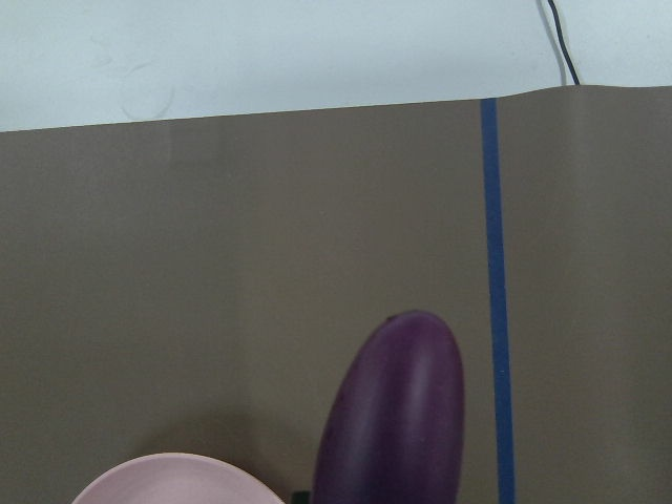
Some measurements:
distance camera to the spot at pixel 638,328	0.301m.
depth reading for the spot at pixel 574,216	0.313m.
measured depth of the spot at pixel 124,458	0.350m.
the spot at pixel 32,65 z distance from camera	0.501m.
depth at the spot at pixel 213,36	0.470m.
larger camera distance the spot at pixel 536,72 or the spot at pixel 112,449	The spot at pixel 536,72.
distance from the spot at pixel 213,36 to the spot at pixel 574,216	0.365m.
